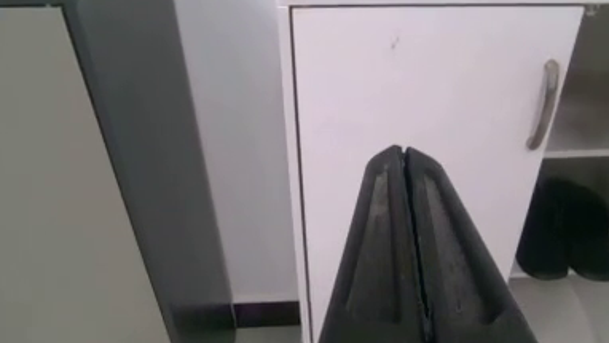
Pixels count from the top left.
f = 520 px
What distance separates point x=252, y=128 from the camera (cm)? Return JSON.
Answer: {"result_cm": 83.4}
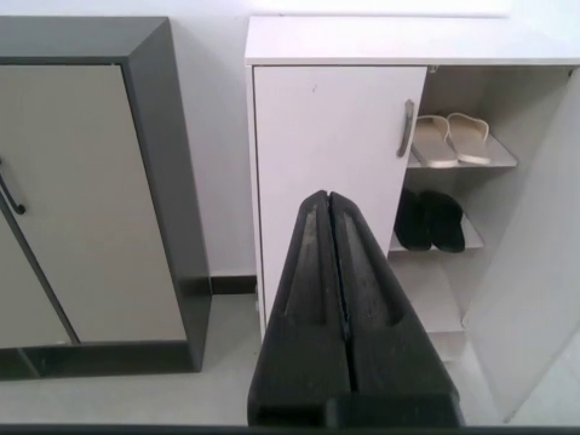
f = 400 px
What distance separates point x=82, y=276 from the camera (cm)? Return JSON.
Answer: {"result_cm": 78.6}
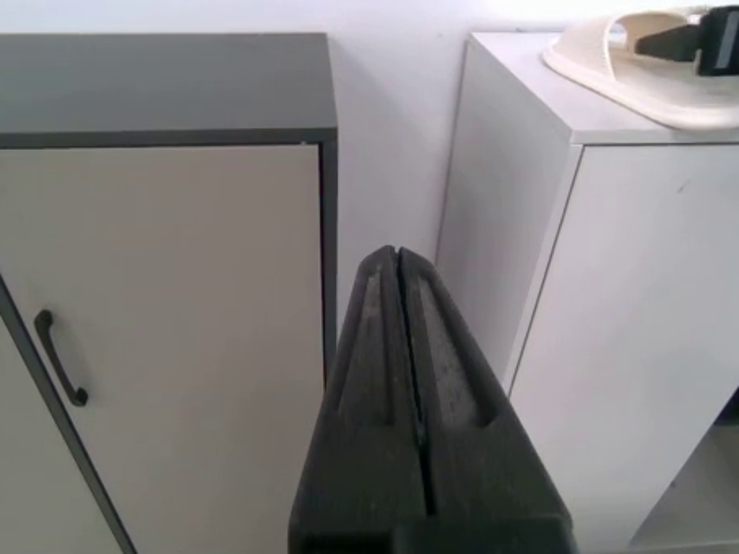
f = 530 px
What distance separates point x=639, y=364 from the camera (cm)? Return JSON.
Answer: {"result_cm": 52.3}
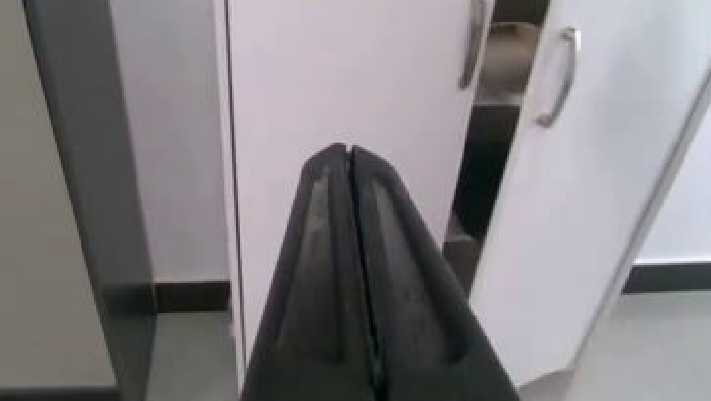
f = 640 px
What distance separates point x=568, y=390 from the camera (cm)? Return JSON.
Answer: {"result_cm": 115.7}
